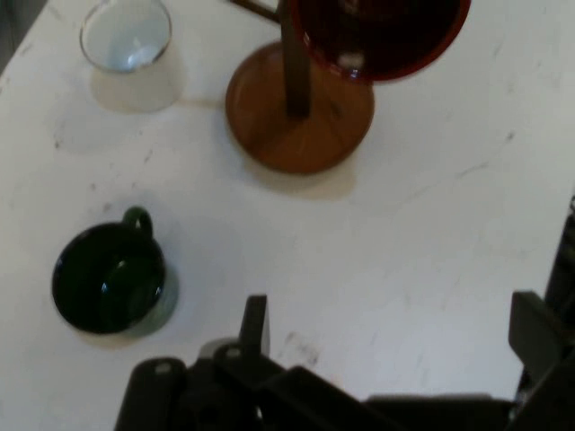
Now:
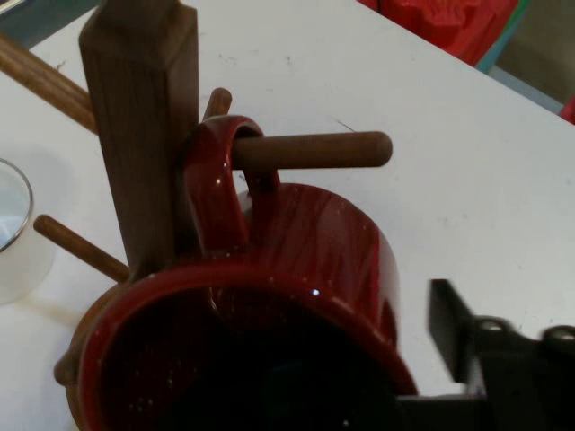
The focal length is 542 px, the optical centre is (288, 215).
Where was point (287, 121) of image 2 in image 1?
out of view
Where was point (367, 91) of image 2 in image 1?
out of view
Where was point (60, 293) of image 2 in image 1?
[202, 89]
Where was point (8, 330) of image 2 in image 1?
[179, 121]
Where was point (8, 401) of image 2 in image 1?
[199, 160]
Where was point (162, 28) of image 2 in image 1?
out of view
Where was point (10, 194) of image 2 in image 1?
[146, 24]
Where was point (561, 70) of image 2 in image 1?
out of view
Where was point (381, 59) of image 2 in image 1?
out of view
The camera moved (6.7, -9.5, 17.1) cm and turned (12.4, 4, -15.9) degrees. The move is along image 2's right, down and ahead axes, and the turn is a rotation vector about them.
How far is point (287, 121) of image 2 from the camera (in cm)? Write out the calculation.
Match in image 1: out of view, so can't triangulate
Estimated depth ≈ 54.3 cm
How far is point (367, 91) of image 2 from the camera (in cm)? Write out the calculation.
Match in image 1: out of view, so can't triangulate
Estimated depth ≈ 57.7 cm
